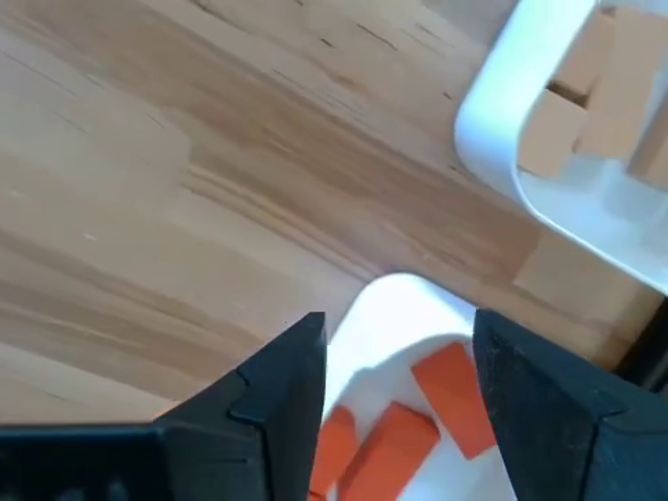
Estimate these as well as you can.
camera distance: point (297, 337) less than point (7, 267)? True or false?
=> True.
In this image, is point (260, 238) over 32 cm away from the camera? True or false?
=> False.
Say the depth of point (484, 418). Roughly is fine. Tell me briefly.
=> Measured from the camera, point (484, 418) is 24 cm away.
Estimate depth: point (14, 352). Roughly is fine. Tell me briefly.
=> Seen from the camera, point (14, 352) lies at a depth of 22 cm.
the camera and point (117, 77) more than 8 cm apart? True or false?
=> True.
Report the depth value at point (320, 81). Roughly is fine. Tell me briefly.
=> Point (320, 81) lies at roughly 20 cm from the camera.
